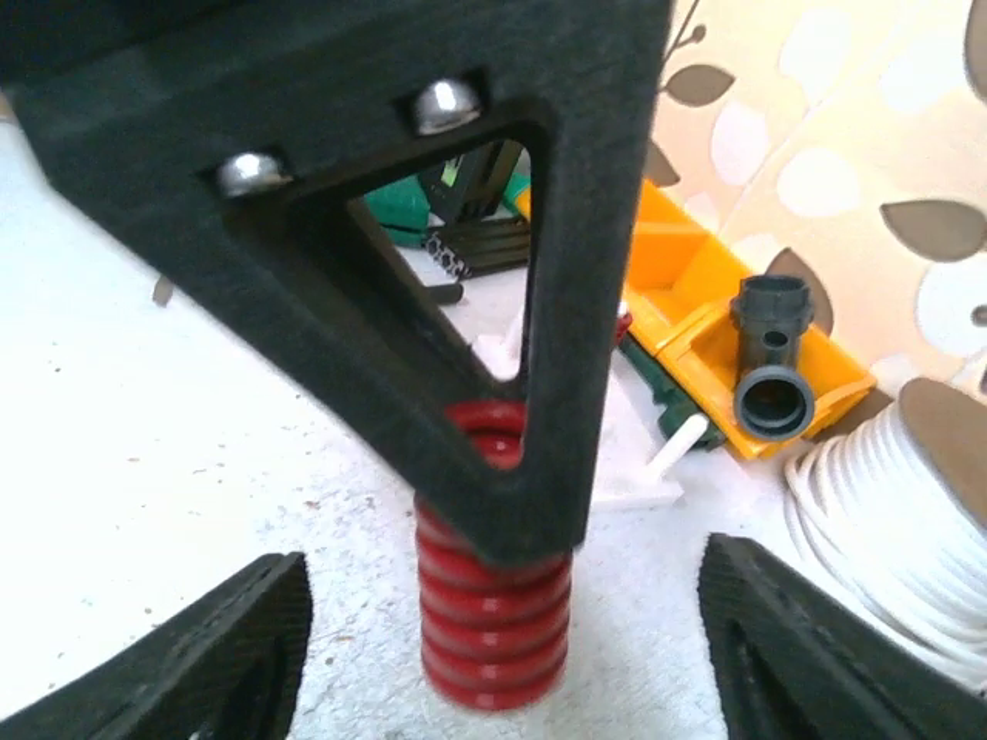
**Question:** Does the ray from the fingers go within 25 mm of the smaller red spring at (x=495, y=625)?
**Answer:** Yes

